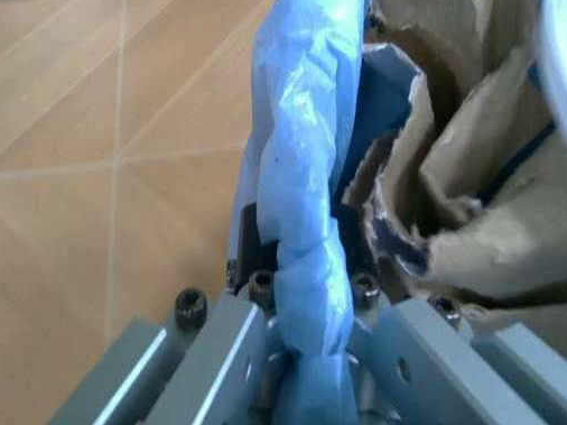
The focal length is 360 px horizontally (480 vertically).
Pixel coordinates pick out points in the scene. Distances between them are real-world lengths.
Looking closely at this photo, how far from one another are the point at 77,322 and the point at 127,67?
314mm

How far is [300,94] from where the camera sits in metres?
0.094

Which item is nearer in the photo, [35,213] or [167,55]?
[35,213]

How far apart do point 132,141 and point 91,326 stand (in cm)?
20.0

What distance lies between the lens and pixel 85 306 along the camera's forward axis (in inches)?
15.46

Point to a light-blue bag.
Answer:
(298, 228)

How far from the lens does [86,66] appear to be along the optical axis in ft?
1.801

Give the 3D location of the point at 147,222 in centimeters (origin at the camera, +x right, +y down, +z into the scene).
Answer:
(-17.0, 0.9, 44.4)

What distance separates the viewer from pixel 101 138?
1.612 ft

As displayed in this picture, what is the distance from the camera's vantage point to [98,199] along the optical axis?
0.450 metres

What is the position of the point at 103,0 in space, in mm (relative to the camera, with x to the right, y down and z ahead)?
(-325, -286, 624)

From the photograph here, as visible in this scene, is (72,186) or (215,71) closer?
(72,186)

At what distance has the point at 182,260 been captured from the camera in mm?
430

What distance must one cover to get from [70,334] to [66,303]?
29mm

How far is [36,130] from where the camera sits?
48.6 cm

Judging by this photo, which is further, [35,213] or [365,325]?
[35,213]

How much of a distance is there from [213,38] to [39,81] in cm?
27.5

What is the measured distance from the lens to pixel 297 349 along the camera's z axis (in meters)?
0.090
